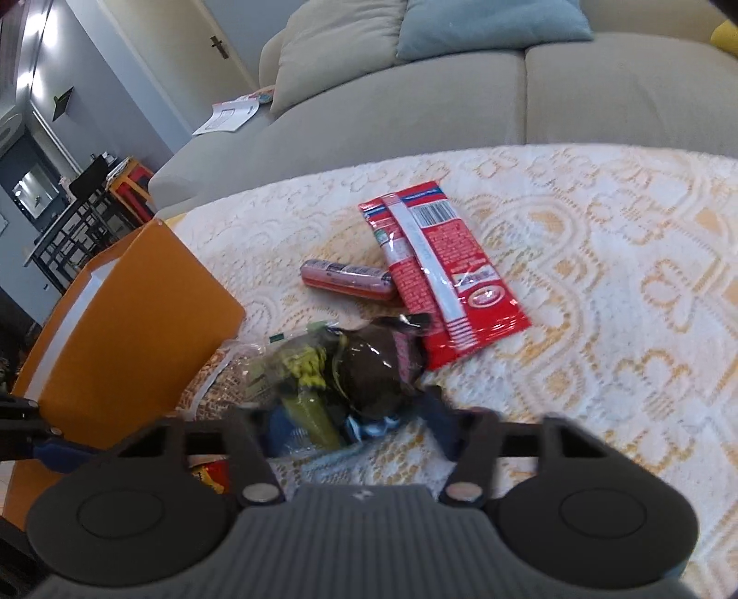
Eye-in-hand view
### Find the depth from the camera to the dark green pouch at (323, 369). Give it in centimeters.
13.6 cm

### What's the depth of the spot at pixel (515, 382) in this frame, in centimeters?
15.6 cm

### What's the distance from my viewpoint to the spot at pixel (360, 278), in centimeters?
21.8 cm

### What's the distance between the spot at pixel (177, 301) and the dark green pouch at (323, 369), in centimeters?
15.5 cm

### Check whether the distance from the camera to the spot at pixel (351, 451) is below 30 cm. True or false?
true

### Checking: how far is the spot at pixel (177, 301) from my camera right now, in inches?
9.0 in

